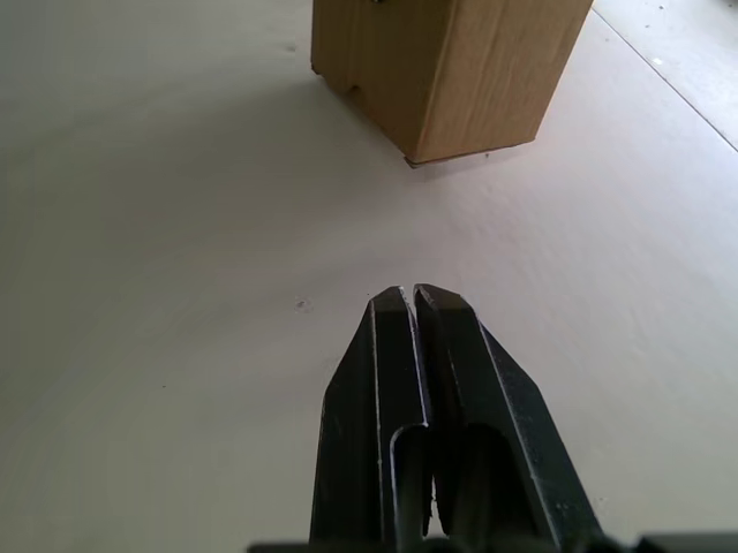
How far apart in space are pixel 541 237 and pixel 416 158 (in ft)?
0.205

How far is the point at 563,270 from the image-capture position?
0.183 m

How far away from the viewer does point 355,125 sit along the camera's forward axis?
20.6cm

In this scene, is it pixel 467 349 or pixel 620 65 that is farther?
pixel 620 65

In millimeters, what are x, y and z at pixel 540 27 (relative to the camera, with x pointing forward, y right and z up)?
(164, 63, 91)

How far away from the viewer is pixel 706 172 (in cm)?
23.6

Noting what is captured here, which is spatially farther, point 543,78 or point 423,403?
point 543,78

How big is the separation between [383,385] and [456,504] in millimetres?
19

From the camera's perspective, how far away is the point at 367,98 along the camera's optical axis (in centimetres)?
19.5

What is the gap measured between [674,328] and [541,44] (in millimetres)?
122

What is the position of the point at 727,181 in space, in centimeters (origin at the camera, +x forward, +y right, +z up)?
(23.4, 19.0, 4.9)

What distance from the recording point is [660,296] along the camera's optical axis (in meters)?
0.182

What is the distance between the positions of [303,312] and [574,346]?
0.099 metres

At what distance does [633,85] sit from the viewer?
0.867ft

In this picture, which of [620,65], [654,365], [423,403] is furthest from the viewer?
[620,65]

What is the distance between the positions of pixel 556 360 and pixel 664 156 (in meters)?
0.153

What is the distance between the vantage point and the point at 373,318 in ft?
0.255

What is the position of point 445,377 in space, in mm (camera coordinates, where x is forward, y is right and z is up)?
(66, 11, -15)

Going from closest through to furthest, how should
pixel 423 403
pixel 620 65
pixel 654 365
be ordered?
1. pixel 423 403
2. pixel 654 365
3. pixel 620 65

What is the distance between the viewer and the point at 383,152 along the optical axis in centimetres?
20.0

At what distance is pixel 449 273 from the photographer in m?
0.174
